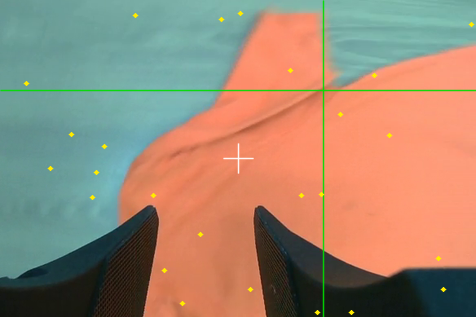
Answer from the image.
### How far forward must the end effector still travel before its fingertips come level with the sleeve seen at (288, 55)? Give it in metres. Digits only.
0.180

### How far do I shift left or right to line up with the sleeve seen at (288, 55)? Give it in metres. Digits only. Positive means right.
+0.071

